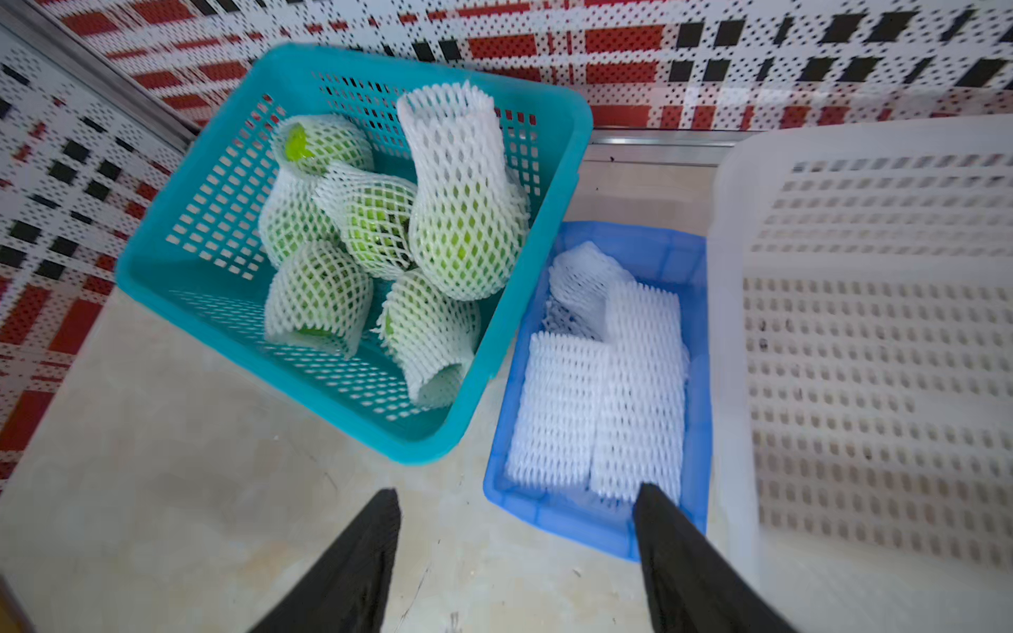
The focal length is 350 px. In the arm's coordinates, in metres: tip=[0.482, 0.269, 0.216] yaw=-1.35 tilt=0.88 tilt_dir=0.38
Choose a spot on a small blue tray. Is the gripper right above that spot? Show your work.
Small blue tray: pixel (547, 518)
Where the gripper would land: (555, 489)
Offset right in the image ~ -0.004 m
Offset up in the image ~ -0.014 m
Image right, in the arm's axes = (cos(yaw), sin(yaw)) = (cos(-1.35), sin(-1.35)) = (0.219, -0.976)
Image up, in the arm's axes = (-sin(yaw), cos(yaw)) = (0.976, 0.219)
Move = offset right * image right + offset up * image up = -0.004 * (0.219, -0.976) + (-0.014) * (0.976, 0.219) = (-0.015, 0.001) m
Target = tip + move = (0.482, 0.269) + (-0.015, 0.001) = (0.467, 0.270) m
Length of the move = sqrt((-0.015)**2 + 0.001**2) = 0.015 m
Lined up (within 0.02 m)? 0.015 < 0.02, so yes
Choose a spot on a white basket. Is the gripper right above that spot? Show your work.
White basket: pixel (877, 328)
Where the gripper would land: (555, 489)
Offset right in the image ~ 0.240 m
Offset up in the image ~ 0.103 m
Image right, in the arm's axes = (cos(yaw), sin(yaw)) = (cos(-1.35), sin(-1.35)) = (0.219, -0.976)
Image up, in the arm's axes = (-sin(yaw), cos(yaw)) = (0.976, 0.219)
Move = offset right * image right + offset up * image up = 0.240 * (0.219, -0.976) + 0.103 * (0.976, 0.219) = (0.153, -0.212) m
Target = tip + move = (0.482, 0.269) + (0.153, -0.212) = (0.635, 0.057) m
Length of the move = sqrt(0.153**2 + (-0.212)**2) = 0.261 m
Lined up (within 0.02 m)? 0.261 >= 0.02, so no
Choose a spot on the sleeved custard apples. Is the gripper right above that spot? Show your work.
Sleeved custard apples: pixel (465, 220)
Where the gripper would land: (555, 489)
Offset right in the image ~ -0.040 m
Offset up in the image ~ 0.139 m
Image right, in the arm's axes = (cos(yaw), sin(yaw)) = (cos(-1.35), sin(-1.35)) = (0.219, -0.976)
Image up, in the arm's axes = (-sin(yaw), cos(yaw)) = (0.976, 0.219)
Move = offset right * image right + offset up * image up = -0.040 * (0.219, -0.976) + 0.139 * (0.976, 0.219) = (0.127, 0.069) m
Target = tip + move = (0.482, 0.269) + (0.127, 0.069) = (0.609, 0.338) m
Length of the move = sqrt(0.127**2 + 0.069**2) = 0.145 m
Lined up (within 0.02 m)? 0.145 >= 0.02, so no
